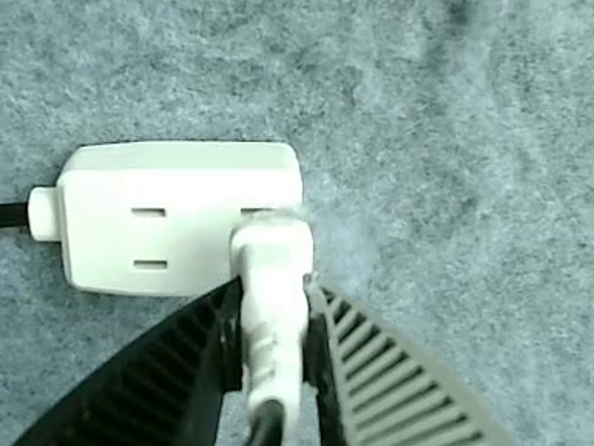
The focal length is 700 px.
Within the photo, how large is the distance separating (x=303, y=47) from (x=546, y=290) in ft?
0.311

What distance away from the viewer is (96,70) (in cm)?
14.3

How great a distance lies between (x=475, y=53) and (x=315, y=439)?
0.112m

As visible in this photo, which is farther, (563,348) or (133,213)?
(563,348)

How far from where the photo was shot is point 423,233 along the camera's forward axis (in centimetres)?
17.4

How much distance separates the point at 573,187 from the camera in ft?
0.574

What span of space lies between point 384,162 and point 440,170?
14 millimetres

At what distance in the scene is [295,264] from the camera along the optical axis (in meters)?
0.127

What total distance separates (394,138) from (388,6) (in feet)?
0.097

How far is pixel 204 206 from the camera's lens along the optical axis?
14.0cm

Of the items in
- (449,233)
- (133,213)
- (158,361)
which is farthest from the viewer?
(449,233)

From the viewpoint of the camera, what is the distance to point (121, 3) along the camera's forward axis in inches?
5.44

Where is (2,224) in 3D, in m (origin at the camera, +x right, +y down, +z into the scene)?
(-0.064, 0.000, 0.151)

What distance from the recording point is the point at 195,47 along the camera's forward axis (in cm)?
14.4

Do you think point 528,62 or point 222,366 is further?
point 528,62

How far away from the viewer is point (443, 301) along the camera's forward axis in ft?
0.602

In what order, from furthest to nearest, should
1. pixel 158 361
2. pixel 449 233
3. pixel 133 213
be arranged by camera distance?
1. pixel 449 233
2. pixel 133 213
3. pixel 158 361

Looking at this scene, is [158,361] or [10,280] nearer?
[158,361]

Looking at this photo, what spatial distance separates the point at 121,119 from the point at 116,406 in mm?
71

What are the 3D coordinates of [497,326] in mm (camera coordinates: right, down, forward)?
(54, 28, 190)

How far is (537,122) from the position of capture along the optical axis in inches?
6.51

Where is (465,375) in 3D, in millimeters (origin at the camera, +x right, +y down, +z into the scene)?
(47, 43, 197)
